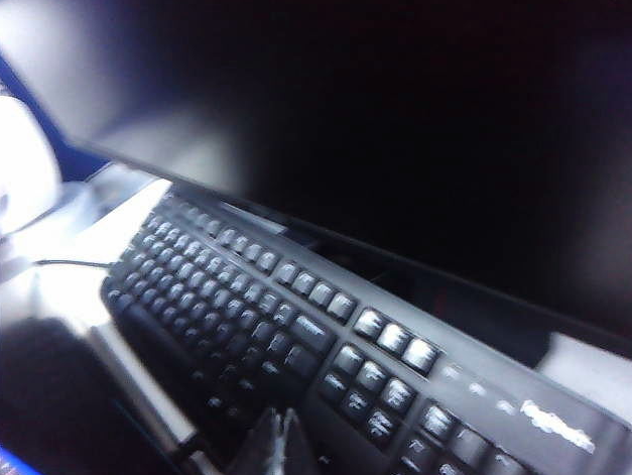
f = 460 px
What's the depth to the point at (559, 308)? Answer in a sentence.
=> The point at (559, 308) appears at a camera distance of 17.4 centimeters.
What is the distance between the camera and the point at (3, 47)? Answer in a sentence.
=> From the lens, the point at (3, 47) is about 39.2 centimeters away.
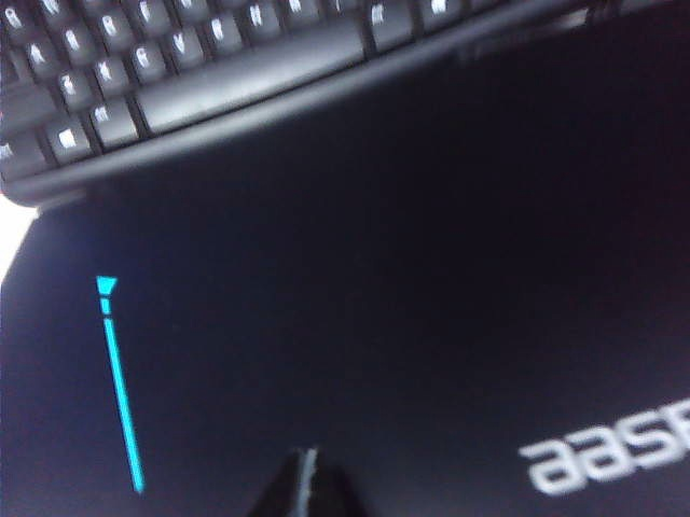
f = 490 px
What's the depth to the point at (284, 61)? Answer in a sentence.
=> The point at (284, 61) appears at a camera distance of 22.9 centimeters.
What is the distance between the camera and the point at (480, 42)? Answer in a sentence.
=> From the lens, the point at (480, 42) is about 22.1 centimeters away.
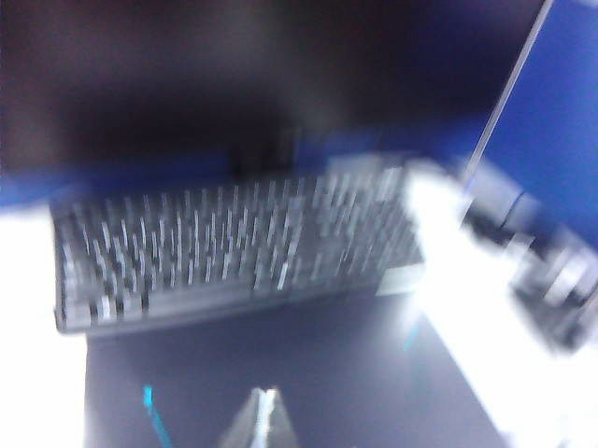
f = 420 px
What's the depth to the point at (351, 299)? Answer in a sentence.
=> The point at (351, 299) appears at a camera distance of 47.7 centimeters.
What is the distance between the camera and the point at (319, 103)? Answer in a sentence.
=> From the lens, the point at (319, 103) is about 45.9 centimeters away.
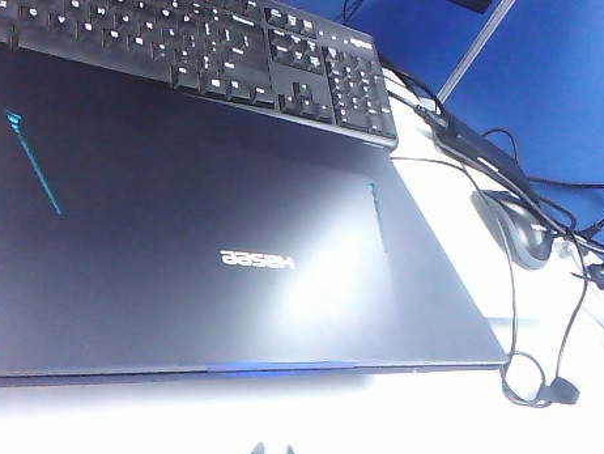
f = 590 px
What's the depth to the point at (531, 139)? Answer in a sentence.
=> The point at (531, 139) appears at a camera distance of 86.6 centimeters.
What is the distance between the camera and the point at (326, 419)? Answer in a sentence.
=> From the lens, the point at (326, 419) is about 38.2 centimeters away.
